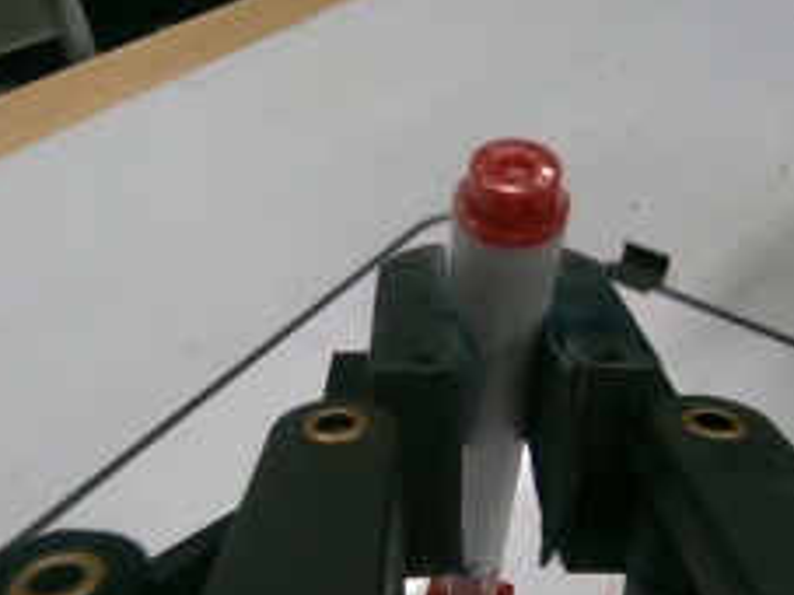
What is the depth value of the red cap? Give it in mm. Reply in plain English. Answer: The red cap has a depth from the camera of 83 millimeters.
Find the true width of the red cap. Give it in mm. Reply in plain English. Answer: The physical width of the red cap comes out to 12 millimeters.
